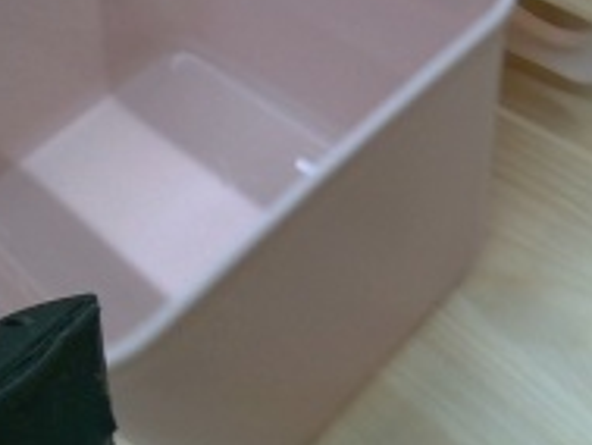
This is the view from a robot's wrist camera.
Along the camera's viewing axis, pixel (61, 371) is 79 mm out.
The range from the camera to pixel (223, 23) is 343 mm.
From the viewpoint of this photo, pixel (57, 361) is 79 mm away.
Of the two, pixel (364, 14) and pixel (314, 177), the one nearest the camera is pixel (314, 177).
